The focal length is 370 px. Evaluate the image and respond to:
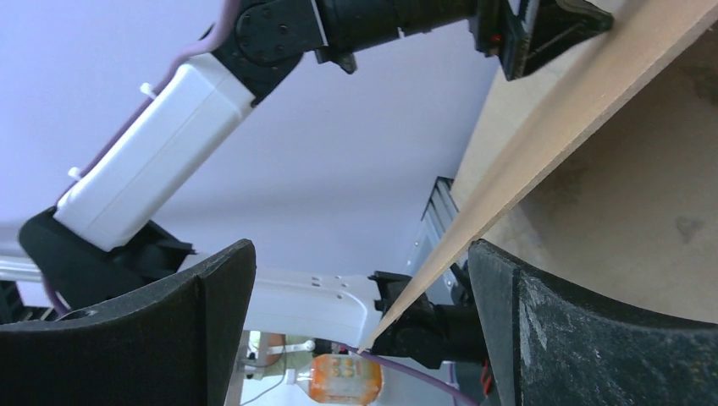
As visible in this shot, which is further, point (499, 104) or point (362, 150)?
point (362, 150)

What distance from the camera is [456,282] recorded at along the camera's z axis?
20.36 inches

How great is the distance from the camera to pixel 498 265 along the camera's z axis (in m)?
0.117

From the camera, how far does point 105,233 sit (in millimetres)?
286

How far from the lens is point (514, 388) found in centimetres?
10.5

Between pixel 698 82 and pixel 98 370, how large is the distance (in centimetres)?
33.4

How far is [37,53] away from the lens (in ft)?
1.580

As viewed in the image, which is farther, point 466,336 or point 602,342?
point 466,336

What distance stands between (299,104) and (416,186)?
0.801ft

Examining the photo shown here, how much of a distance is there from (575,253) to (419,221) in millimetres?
385

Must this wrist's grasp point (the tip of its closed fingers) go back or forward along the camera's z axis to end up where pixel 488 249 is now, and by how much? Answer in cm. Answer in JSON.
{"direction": "back", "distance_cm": 2.2}

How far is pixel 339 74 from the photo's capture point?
0.526 meters

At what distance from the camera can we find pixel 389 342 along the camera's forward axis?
0.366 metres

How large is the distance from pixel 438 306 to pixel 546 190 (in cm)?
16.4

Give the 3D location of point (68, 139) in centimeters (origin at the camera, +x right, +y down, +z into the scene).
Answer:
(-45.1, -10.5, 55.0)

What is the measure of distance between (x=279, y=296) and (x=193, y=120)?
17.0 centimetres

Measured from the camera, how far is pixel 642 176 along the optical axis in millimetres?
268

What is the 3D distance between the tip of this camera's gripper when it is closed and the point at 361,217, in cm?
53.0

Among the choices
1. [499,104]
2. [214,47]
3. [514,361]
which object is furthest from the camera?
[499,104]

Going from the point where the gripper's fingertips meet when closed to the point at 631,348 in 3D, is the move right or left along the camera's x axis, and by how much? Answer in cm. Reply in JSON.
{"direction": "right", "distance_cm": 4.5}

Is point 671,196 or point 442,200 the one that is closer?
point 671,196

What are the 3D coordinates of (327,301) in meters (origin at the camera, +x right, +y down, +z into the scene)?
(-0.037, 0.087, 0.349)

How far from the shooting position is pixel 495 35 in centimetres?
27.2

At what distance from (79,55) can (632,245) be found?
66.3 cm

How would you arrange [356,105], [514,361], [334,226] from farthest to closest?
[334,226], [356,105], [514,361]

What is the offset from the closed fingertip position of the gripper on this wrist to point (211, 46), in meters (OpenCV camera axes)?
(-0.102, -0.124, 0.094)

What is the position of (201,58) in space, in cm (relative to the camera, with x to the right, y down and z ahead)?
(-11.1, -10.2, 24.7)
